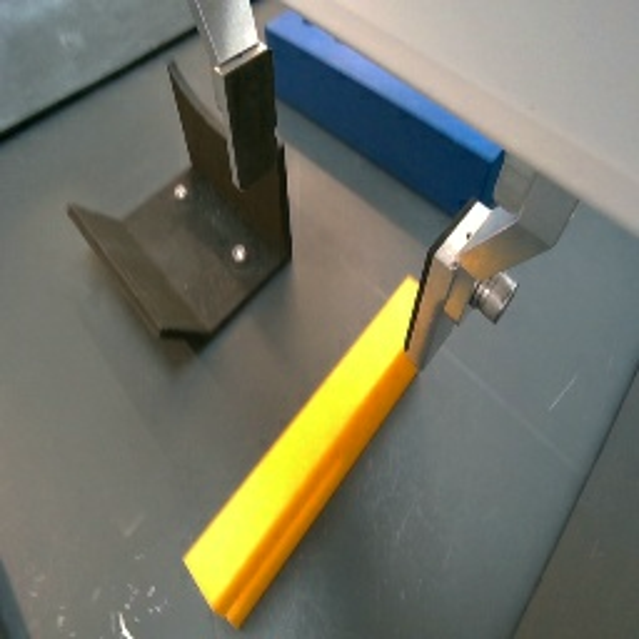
How far is the spot at 433,430 from where the picture was taken? Report lengths in centimeters.
22.8 centimetres.
Less than 62 centimetres from the camera: is that where the spot at 395,98 is? Reply YES or NO.
YES.
In this image, which is closer: the spot at 253,230 or the spot at 320,121?
The spot at 253,230.
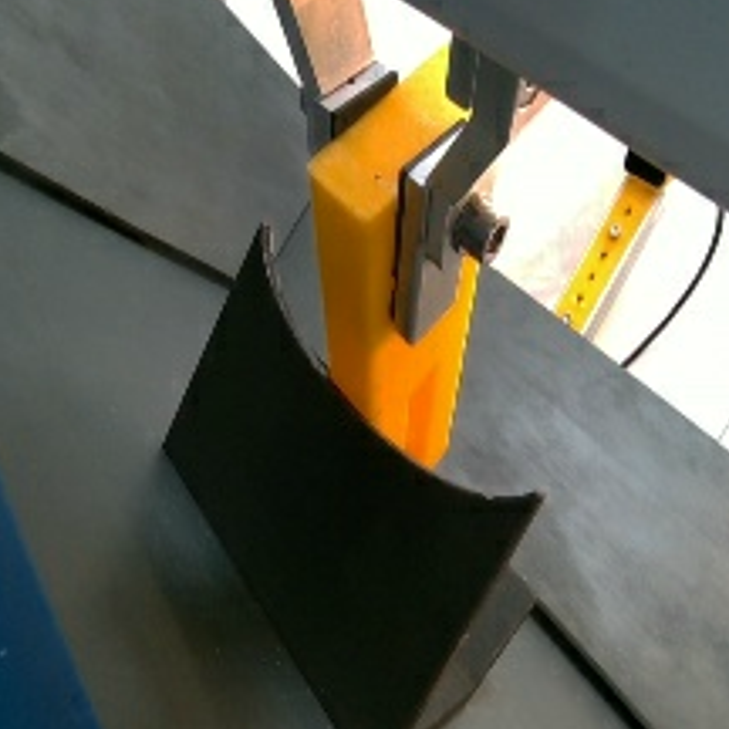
How far is the spot at 89,295 from where the picture was taken? Report lengths in centimeters.
26.2 centimetres.
Less than 20 centimetres from the camera: is that where the spot at 413,356 is? Reply YES or NO.
YES.
In this image, which is closer: the spot at 356,180 or the spot at 167,474?
The spot at 356,180.
